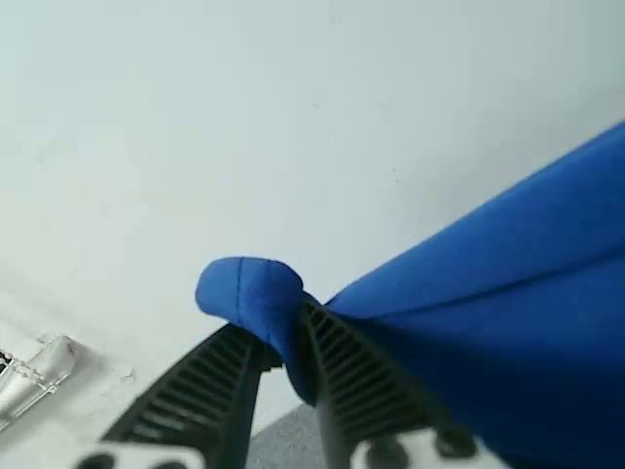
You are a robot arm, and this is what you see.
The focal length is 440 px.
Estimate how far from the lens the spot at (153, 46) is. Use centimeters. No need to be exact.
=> It's about 36 cm away.
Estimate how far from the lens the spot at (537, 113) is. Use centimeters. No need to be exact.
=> It's about 43 cm away.
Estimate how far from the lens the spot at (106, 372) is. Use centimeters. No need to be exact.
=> It's about 51 cm away.
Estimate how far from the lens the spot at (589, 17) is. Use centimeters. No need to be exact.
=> It's about 39 cm away.
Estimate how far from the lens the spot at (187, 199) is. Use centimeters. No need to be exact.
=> It's about 42 cm away.
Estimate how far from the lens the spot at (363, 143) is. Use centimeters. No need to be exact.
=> It's about 42 cm away.
